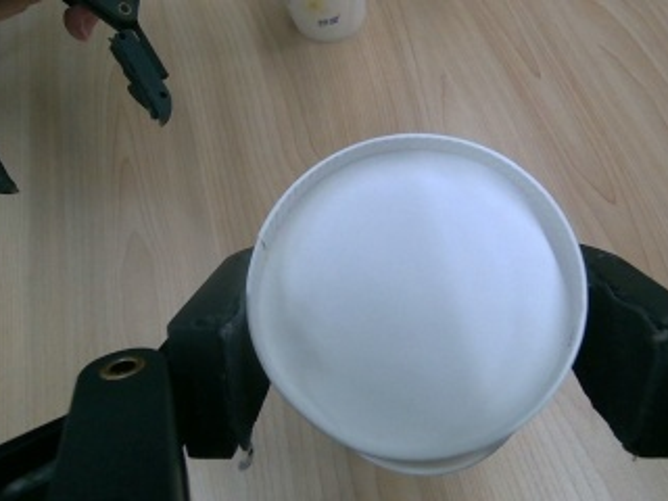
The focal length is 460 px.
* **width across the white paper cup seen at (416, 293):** 5.7 cm
